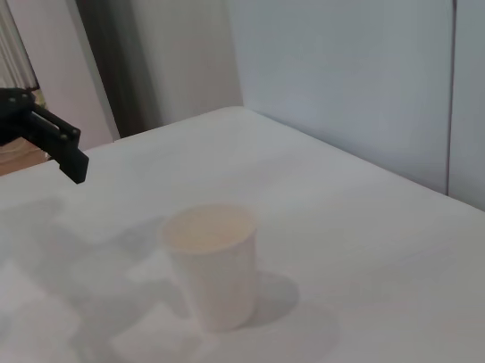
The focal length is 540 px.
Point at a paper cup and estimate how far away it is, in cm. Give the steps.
Position in the image: (209, 240)
Edges: (199, 206), (242, 322)
Size in pixels = √((242 - 199)² + (322 - 206)²) = 124 px
Real size ≈ 9.9 cm
Distance from the camera = focal length · real size / size in pixels = 540 · 9.9 / 124 = 43.1 cm
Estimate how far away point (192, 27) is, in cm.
126.7
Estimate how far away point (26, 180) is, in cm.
71.6
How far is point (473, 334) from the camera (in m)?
0.399
